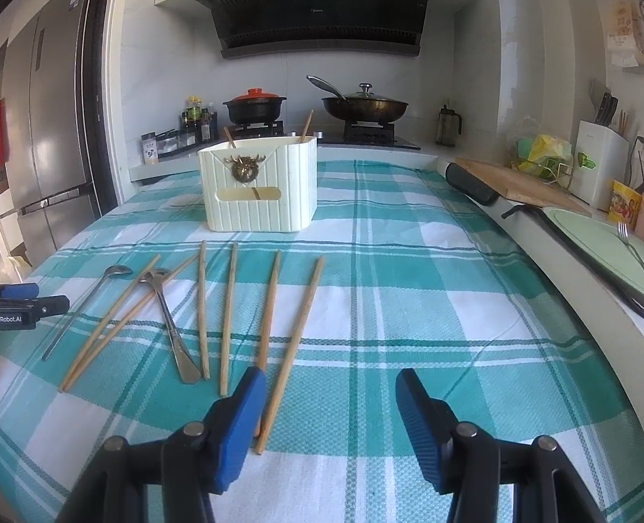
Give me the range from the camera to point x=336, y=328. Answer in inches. around 9.3 in
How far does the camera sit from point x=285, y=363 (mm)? around 198 mm
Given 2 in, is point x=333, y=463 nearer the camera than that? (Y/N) N
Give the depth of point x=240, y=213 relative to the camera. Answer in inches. around 15.7 in
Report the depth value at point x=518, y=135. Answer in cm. around 70.7 cm
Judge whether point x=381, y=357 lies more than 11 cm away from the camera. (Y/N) Y
